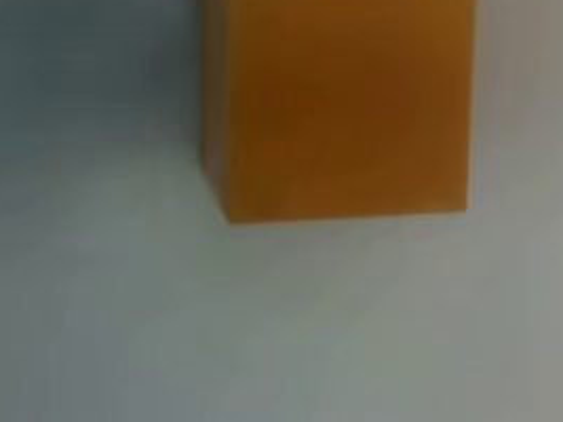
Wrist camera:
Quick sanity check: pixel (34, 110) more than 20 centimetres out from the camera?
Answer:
yep
